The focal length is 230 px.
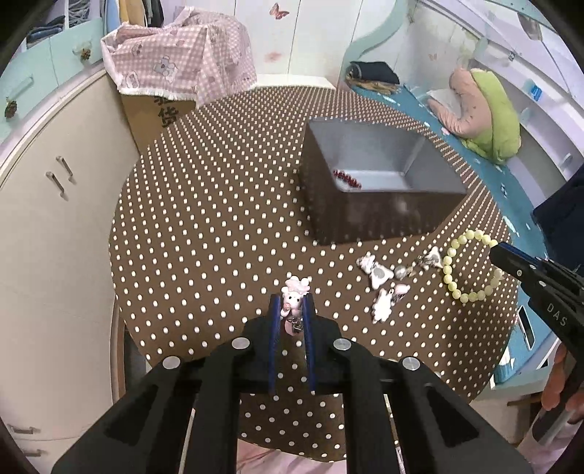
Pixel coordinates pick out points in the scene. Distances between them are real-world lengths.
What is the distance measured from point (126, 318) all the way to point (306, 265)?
16.0 centimetres

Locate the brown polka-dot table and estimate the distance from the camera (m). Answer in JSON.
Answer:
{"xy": [204, 226], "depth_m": 0.193}

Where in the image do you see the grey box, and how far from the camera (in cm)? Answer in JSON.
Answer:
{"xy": [369, 182], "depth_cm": 24.2}

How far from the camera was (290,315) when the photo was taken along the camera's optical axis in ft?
0.398

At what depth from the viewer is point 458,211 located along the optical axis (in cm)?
24.8

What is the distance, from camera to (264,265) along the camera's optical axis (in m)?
0.181

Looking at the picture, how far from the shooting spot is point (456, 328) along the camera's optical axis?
0.538 ft

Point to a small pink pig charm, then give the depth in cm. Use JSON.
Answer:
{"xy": [292, 297], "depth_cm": 12.6}

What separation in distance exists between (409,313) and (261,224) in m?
0.153

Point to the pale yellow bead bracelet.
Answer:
(467,266)

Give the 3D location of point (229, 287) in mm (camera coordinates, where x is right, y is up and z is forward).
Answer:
(-48, -33, 168)

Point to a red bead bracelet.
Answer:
[347, 179]

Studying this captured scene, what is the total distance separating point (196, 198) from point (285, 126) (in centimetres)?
17.0

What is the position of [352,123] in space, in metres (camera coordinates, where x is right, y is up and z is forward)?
(0.057, 0.118, 0.190)

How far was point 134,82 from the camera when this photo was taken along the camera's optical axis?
1.822ft

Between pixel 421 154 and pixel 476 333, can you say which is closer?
pixel 476 333

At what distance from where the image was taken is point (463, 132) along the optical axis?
96.7 centimetres

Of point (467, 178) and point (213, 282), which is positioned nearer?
point (213, 282)

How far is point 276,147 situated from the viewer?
0.262 m

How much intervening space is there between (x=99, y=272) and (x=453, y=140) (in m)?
1.908

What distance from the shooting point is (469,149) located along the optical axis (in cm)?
100.2

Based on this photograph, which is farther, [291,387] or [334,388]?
[291,387]
